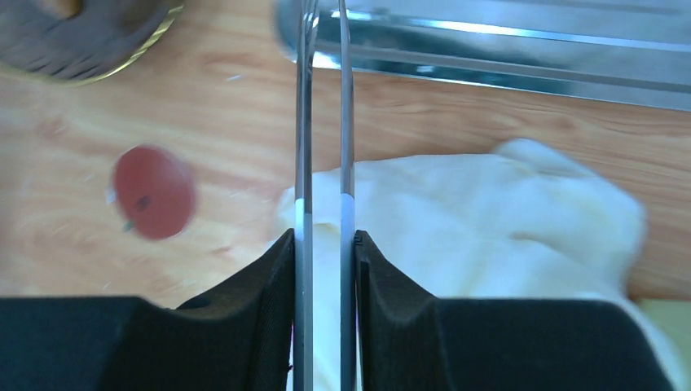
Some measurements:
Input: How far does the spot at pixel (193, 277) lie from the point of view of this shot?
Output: Maybe 31.4 cm.
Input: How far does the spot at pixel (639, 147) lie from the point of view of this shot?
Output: Maybe 25.0 cm.
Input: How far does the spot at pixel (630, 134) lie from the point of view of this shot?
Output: Maybe 25.0 cm.
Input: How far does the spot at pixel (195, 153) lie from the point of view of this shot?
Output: Maybe 30.2 cm.
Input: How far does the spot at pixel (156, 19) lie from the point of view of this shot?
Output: Maybe 29.2 cm.
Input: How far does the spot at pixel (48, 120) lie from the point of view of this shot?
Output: Maybe 32.1 cm.
